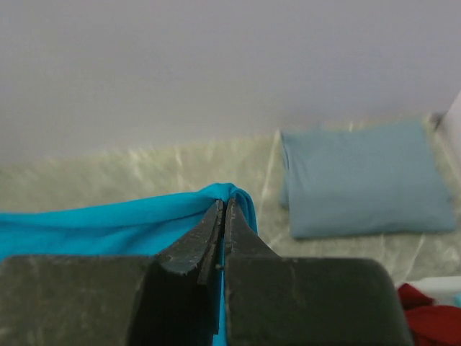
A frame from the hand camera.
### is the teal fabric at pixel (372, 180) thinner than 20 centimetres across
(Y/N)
N

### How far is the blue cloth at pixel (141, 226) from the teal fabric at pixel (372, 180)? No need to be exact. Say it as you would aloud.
fifty-one centimetres

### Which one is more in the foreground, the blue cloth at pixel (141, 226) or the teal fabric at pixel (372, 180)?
the blue cloth

